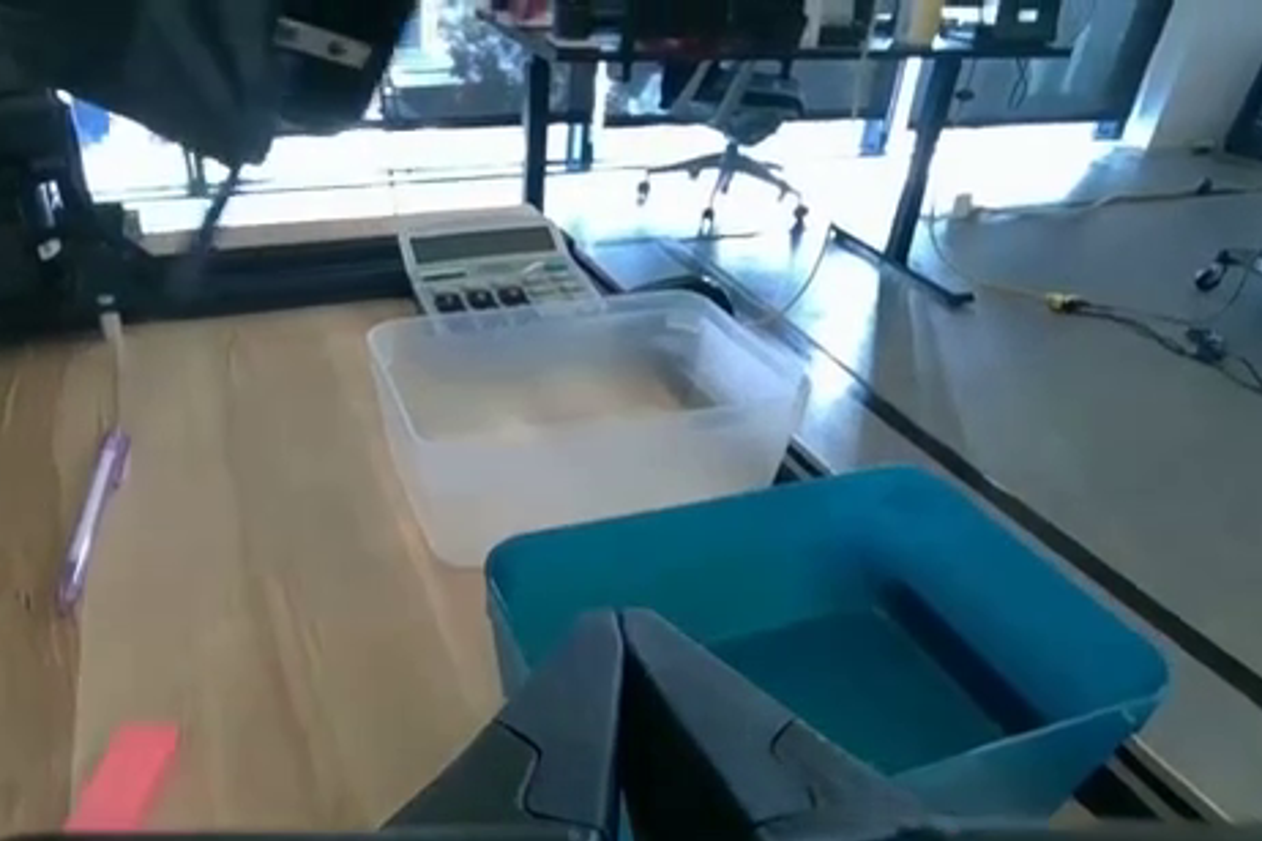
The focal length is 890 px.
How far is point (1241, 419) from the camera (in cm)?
231.5
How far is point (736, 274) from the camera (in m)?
3.020
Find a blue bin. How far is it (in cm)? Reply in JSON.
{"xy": [861, 591], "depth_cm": 36.4}
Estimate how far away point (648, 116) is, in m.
3.489
